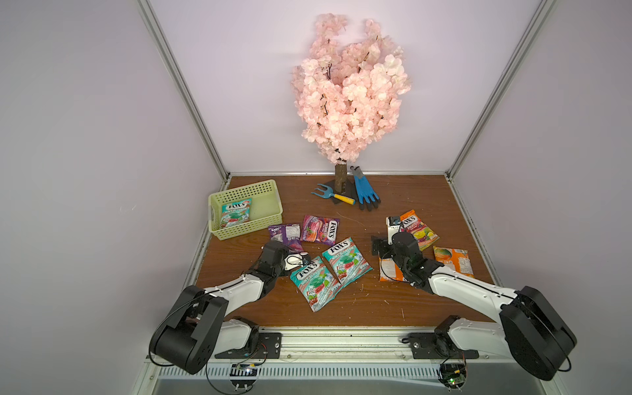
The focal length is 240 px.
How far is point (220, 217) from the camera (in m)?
1.065
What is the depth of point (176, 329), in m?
0.439
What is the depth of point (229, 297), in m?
0.501
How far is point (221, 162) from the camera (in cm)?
120.9
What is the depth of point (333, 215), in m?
1.080
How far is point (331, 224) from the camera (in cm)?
101.1
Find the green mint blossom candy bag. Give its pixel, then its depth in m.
(347, 263), 0.906 m
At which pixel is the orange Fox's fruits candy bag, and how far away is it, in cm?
(425, 238), 97.6 cm
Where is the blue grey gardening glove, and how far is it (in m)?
(365, 195), 1.113 m
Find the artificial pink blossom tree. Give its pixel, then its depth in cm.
(350, 88), 66.2 cm
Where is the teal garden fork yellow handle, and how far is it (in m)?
(327, 195), 1.141 m
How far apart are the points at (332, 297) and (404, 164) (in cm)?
76.2
